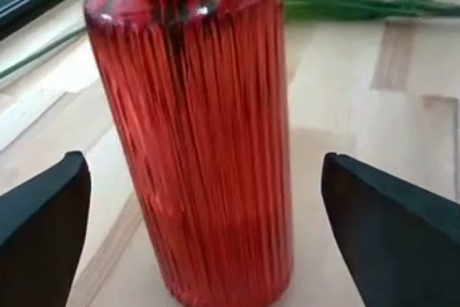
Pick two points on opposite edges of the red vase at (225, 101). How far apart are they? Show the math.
Actual size ≈ 4.5 cm
Endpoints: (117, 125), (285, 88)
Size in pixels = √((285 - 117)² + (125 - 88)²) = 172 px
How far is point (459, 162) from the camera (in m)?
0.19
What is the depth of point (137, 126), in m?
0.11
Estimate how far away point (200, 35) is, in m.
0.09
